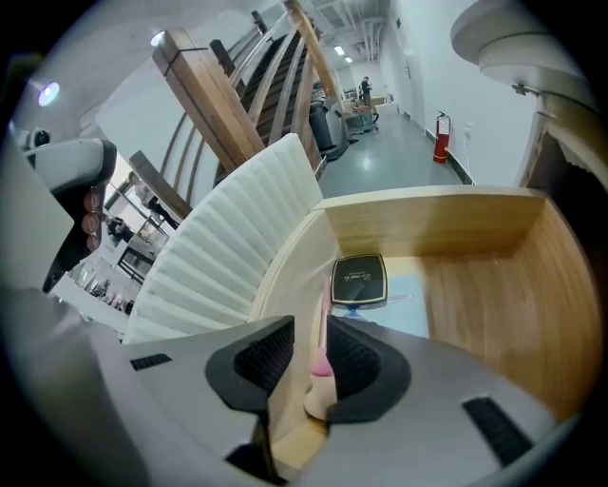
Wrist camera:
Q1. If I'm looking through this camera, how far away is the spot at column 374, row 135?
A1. It's roughly 191.7 centimeters from the lens.

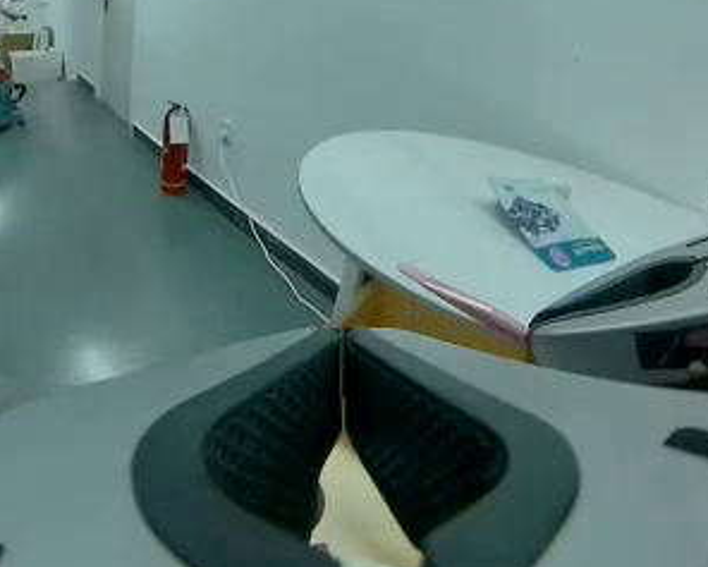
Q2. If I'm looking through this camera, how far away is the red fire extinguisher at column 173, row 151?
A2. It's roughly 158.4 centimeters from the lens.

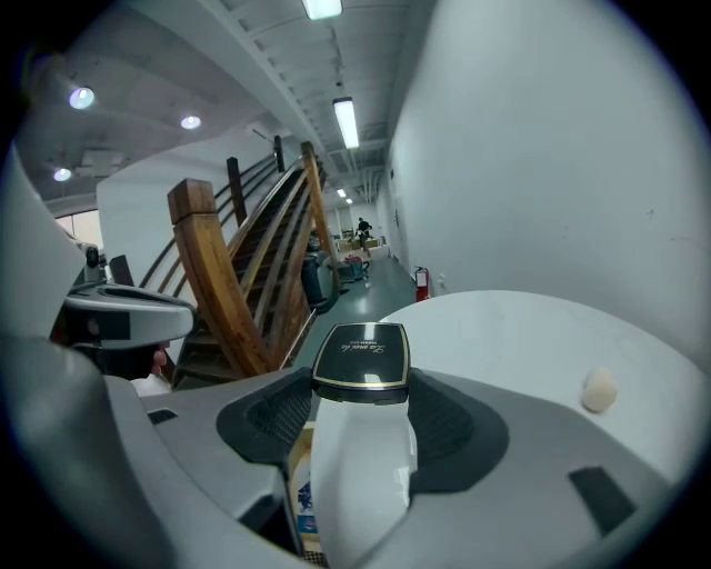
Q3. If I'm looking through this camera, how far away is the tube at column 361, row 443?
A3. It's roughly 13.1 centimeters from the lens.

